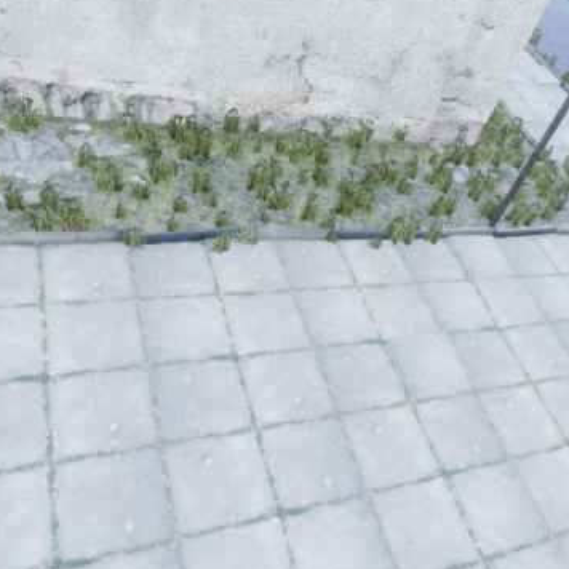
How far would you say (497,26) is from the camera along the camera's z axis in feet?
31.0

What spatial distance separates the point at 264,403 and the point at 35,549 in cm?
256

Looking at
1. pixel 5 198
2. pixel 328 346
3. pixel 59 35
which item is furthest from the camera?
pixel 59 35

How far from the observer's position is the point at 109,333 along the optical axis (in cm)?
608

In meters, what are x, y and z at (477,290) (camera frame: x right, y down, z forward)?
(3.08, 0.12, 7.93)

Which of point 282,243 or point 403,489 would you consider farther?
point 282,243

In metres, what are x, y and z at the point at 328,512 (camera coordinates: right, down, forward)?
(0.46, 2.37, 4.97)

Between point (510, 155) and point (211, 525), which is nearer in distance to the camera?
point (211, 525)

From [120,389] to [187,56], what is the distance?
5408 mm

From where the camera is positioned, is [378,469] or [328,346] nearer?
[378,469]

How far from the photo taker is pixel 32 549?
435 centimetres

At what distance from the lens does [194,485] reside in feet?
16.3

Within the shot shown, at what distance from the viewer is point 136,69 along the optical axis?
28.2 feet

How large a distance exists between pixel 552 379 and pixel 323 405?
3.53 metres

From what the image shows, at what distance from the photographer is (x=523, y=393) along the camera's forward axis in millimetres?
6585

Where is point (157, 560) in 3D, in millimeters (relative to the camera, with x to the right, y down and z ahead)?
(-1146, 2500, 4410)

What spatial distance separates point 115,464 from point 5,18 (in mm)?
6111

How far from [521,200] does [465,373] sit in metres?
4.82

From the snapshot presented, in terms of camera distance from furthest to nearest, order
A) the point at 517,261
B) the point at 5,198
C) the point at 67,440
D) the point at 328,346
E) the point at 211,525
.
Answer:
the point at 517,261 → the point at 5,198 → the point at 328,346 → the point at 67,440 → the point at 211,525

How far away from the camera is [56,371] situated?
18.5 ft

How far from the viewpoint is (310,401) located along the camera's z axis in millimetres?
5900

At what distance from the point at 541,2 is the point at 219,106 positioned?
579 centimetres

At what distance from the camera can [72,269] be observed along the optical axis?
6.68 meters
